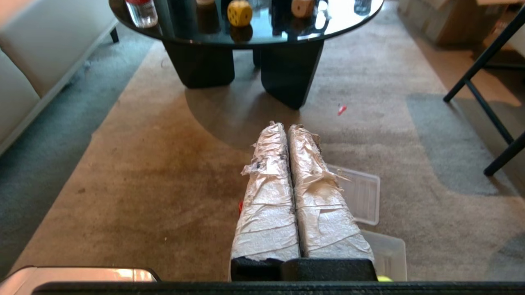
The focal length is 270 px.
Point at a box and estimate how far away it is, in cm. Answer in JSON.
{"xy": [456, 21], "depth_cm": 139.3}
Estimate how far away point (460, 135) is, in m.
1.038
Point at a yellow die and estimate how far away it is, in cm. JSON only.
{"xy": [238, 21], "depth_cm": 68.6}
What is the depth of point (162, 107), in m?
1.144
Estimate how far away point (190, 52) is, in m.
1.063
